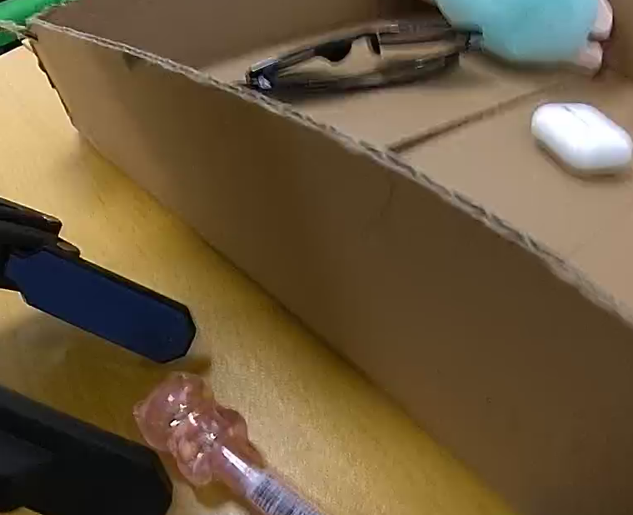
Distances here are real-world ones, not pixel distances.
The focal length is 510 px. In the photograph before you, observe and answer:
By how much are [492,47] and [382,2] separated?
0.125 meters

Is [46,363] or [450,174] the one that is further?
[450,174]

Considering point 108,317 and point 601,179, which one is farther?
point 601,179

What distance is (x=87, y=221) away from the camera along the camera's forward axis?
0.694 feet

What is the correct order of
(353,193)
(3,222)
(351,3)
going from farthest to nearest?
1. (351,3)
2. (3,222)
3. (353,193)

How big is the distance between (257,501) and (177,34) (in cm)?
29.8

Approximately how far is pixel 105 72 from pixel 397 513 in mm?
167

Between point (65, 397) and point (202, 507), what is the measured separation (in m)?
0.063

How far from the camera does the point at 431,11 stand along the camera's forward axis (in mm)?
410

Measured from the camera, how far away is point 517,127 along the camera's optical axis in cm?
24.4

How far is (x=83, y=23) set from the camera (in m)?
0.266

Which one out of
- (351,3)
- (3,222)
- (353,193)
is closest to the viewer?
(353,193)

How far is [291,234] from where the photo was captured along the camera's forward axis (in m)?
0.123

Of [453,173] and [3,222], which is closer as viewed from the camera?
[3,222]

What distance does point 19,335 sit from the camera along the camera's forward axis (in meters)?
0.165

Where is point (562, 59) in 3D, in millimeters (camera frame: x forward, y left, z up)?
(302, -161, 145)

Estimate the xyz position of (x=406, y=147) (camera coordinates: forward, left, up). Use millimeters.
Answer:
(225, -40, 51)

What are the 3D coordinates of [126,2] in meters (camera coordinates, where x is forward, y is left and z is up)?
(0.278, 0.115, 0.167)

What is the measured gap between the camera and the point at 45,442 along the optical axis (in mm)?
78

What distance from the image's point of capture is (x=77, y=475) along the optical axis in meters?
0.080

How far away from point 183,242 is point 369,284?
107 mm

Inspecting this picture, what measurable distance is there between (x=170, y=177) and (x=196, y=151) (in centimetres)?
4.1

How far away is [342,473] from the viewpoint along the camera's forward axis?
12.0cm
